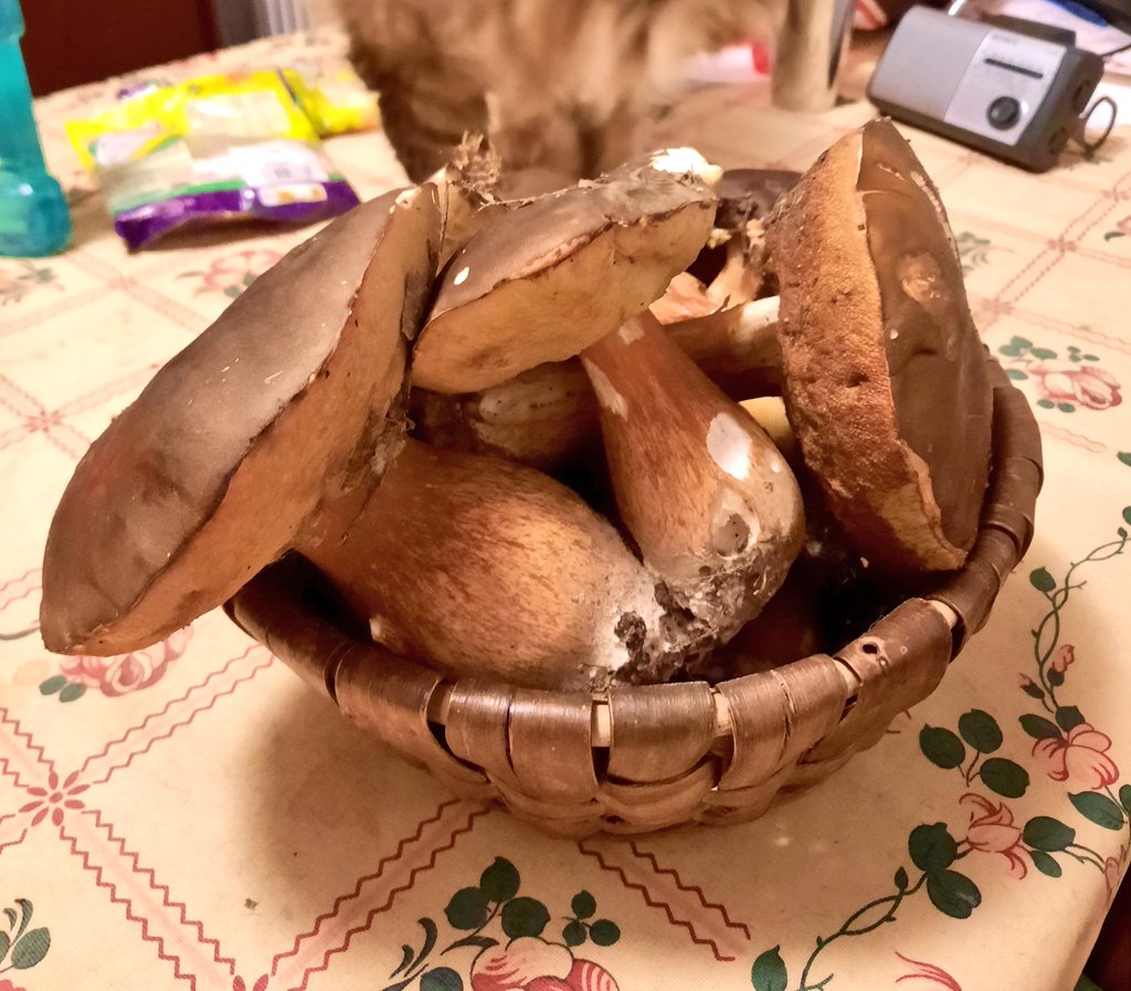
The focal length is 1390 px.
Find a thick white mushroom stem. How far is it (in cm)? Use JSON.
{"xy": [498, 577], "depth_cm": 40.5}
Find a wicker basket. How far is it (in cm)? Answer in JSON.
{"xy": [662, 720], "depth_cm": 36.3}
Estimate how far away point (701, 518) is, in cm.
42.1
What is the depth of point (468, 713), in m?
0.368
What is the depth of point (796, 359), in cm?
40.2
